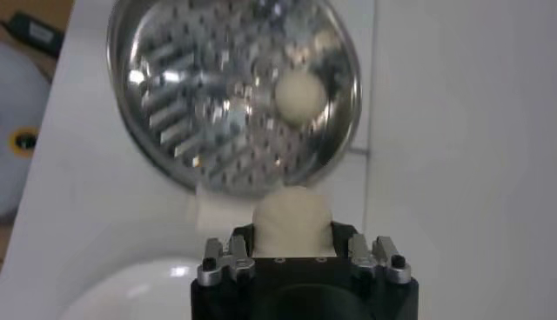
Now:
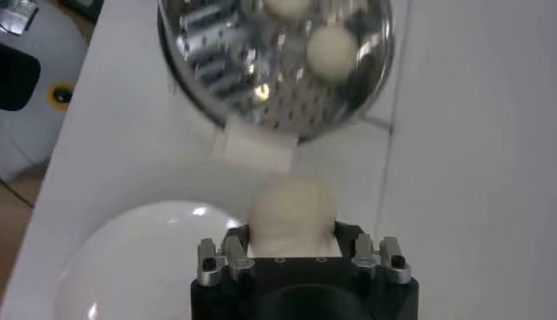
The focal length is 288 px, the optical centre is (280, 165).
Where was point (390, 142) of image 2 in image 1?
[368, 166]
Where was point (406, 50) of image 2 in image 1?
[374, 72]
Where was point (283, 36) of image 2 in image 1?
[250, 84]
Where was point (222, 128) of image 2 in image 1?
[193, 192]
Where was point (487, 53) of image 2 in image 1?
[452, 78]
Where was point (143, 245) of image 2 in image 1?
[123, 311]
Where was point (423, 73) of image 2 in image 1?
[393, 96]
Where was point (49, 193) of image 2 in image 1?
[12, 271]
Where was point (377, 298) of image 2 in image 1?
on the gripper
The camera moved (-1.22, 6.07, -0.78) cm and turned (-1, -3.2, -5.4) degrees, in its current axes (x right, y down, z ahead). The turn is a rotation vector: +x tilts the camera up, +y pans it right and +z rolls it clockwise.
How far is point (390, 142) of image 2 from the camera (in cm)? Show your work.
In image 1: (368, 166)
Lens distortion: small
With the camera's turn undone = (368, 166) rotated by (1, 3.2, 5.4) degrees = (386, 170)
Parallax in y = 170 − 142 = 28 px
Pixels from centre = 170 − 165 = 5 px
Depth = (focal length × move down − pixels from centre × move ahead) ÷ parallax = (288 × 6.07 − 5 × (-0.78)) ÷ 28 = (1748.16 − (-3.9)) ÷ 28 = 1752.06 ÷ 28 = 62.6 cm
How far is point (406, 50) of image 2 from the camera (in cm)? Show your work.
In image 1: (374, 72)
Lens distortion: small
With the camera's turn undone = (374, 72) rotated by (1, 3.2, 5.4) degrees = (402, 75)
Parallax in y = 75 − 50 = 25 px
Pixels from centre = 75 − 165 = -90 px
Depth = (focal length × move down − pixels from centre × move ahead) ÷ parallax = (288 × 6.07 − (-90) × (-0.78)) ÷ 25 = (1748.16 − 70.2) ÷ 25 = 1677.96 ÷ 25 = 67.1 cm
